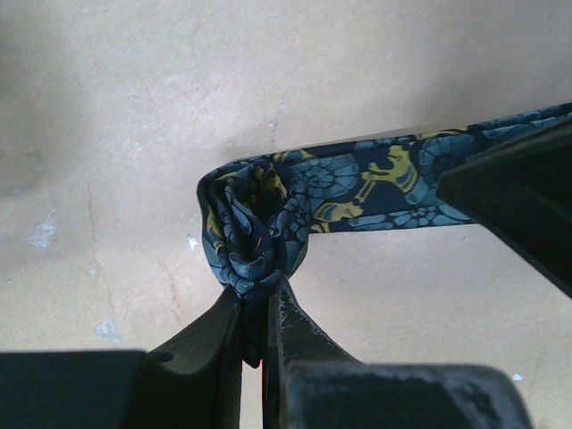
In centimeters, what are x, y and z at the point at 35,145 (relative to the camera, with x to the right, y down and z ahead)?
(-13.3, -3.7, 20.1)

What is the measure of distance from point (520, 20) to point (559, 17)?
0.02m

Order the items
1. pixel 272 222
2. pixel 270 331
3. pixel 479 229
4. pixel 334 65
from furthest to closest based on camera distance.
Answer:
pixel 479 229, pixel 334 65, pixel 272 222, pixel 270 331

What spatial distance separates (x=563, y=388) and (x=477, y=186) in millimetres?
174

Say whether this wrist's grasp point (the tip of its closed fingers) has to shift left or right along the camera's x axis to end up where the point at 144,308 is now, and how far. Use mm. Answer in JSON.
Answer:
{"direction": "left", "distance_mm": 77}

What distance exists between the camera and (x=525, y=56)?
0.18 metres

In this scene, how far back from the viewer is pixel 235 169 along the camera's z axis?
0.18 metres

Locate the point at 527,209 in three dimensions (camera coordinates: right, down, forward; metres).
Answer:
(0.085, -0.002, 0.134)

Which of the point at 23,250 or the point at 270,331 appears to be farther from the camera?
the point at 23,250

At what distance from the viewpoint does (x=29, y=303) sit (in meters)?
0.23

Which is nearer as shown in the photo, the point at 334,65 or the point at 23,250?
the point at 334,65

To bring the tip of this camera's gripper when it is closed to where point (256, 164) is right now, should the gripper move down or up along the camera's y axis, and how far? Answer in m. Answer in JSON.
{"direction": "up", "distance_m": 0.050}

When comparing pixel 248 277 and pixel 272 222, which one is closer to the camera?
pixel 248 277

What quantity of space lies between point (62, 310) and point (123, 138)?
0.12m

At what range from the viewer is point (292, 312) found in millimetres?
105

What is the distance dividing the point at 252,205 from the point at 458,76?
11.5 centimetres

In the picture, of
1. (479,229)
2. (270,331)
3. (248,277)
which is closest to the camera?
(270,331)

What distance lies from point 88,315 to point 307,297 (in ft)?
0.44

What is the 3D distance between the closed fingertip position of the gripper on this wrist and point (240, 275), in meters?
0.02

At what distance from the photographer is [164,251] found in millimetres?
217

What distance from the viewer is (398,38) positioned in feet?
0.58

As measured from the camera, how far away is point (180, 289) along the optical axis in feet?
0.74

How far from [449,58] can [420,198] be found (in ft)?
0.22

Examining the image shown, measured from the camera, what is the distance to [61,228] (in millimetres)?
216

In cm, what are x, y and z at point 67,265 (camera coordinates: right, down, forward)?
(-12.9, 3.0, 22.3)

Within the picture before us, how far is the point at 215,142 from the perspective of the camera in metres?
0.20

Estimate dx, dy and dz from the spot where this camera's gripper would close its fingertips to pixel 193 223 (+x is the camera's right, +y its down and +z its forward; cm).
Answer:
(-4.2, -2.1, 6.3)
